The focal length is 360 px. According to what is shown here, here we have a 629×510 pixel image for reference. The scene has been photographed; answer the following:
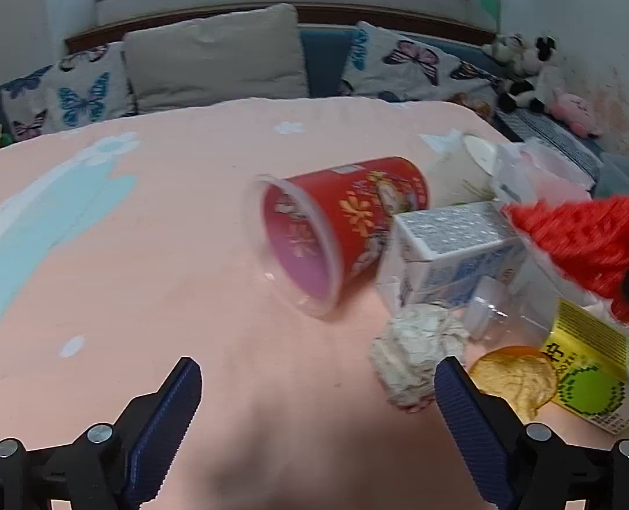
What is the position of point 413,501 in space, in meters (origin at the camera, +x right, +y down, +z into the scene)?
(0.050, 0.123, 0.142)

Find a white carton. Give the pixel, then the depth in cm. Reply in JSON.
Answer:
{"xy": [455, 251], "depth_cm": 19.0}

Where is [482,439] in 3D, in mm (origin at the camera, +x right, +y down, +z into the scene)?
(42, 46, 73)

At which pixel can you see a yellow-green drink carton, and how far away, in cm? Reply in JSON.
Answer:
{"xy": [606, 372], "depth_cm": 14.5}

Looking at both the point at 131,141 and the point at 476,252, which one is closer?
the point at 476,252

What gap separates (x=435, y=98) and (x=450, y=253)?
1120 mm

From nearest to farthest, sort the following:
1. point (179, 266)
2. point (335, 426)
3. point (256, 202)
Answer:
point (335, 426)
point (256, 202)
point (179, 266)

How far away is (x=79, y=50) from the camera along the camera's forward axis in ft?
3.728

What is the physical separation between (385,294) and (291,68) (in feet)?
3.410

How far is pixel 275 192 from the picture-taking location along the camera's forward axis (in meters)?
0.225

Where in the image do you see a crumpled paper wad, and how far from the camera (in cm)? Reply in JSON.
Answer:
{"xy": [414, 349], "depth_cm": 16.3}

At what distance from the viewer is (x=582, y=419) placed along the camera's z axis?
0.556ft

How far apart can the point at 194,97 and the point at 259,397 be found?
1083 mm

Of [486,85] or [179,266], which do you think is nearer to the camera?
[179,266]

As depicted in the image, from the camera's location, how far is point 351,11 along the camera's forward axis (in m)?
1.260

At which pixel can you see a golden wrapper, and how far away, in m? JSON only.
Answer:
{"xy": [513, 378], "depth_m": 0.167}

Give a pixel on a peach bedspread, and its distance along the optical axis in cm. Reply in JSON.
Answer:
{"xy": [200, 233], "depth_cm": 29.0}

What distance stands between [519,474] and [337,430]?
0.127 meters

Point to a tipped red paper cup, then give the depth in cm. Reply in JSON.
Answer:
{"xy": [345, 222], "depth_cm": 19.2}

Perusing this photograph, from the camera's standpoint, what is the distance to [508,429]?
70 mm

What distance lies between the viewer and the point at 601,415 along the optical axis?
0.155 m

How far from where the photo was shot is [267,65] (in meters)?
1.014

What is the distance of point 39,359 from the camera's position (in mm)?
187
